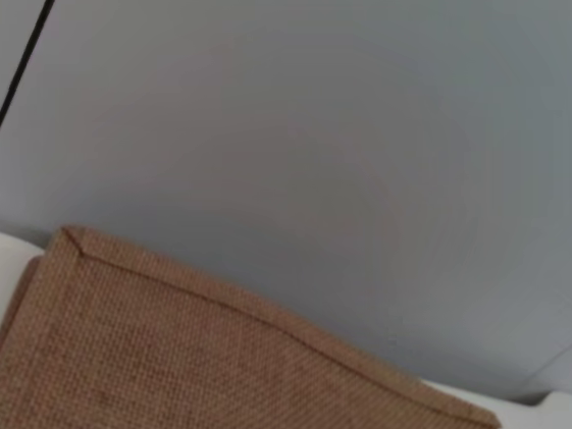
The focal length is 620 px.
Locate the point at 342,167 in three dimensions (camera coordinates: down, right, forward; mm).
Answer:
(-22, 26, 291)

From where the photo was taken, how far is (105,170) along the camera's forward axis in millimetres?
274

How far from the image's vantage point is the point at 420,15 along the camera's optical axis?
0.812ft

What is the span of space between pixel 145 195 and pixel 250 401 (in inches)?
4.08

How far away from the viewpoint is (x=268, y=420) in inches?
10.41

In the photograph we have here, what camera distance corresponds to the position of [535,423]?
417mm

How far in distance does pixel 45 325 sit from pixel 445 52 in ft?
0.63

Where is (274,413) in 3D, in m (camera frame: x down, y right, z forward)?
(0.086, -0.005, 0.269)

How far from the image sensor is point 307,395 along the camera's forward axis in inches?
11.38

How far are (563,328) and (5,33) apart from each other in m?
0.36

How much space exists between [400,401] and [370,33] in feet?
0.63

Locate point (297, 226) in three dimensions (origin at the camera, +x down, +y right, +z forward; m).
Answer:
(0.006, 0.006, 0.312)

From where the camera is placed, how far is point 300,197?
300 mm

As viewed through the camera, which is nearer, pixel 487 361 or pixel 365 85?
pixel 365 85

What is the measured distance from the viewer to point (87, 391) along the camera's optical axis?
226 mm

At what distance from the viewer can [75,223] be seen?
0.949ft

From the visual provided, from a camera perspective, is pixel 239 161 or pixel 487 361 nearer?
pixel 239 161

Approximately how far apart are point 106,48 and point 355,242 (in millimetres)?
158

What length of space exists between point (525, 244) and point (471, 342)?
0.09m

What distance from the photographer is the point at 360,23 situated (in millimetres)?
246

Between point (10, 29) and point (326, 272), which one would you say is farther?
point (326, 272)
